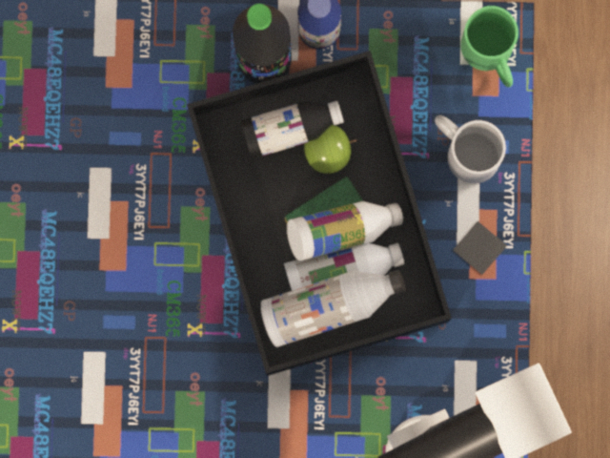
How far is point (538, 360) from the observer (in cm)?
411.4

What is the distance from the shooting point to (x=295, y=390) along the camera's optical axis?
332.5 centimetres

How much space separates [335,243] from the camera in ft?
10.646

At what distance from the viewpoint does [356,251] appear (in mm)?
3278

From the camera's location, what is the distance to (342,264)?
3272 mm

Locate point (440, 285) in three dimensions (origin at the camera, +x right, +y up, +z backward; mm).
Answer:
(182, -76, -3265)

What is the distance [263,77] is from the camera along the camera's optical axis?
3312 millimetres

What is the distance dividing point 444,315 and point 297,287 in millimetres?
201

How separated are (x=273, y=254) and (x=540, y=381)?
0.604m

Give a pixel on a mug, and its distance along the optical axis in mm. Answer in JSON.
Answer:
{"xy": [473, 149], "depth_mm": 3356}

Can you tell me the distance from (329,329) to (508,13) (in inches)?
19.34

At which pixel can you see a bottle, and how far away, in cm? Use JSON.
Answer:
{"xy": [340, 228], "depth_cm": 324.2}

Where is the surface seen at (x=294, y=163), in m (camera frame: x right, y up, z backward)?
(-0.014, 0.090, -3.356)

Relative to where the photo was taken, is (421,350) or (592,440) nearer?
(421,350)

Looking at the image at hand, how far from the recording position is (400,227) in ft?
10.977

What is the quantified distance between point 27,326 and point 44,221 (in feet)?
0.481

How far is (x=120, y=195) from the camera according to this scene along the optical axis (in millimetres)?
3356
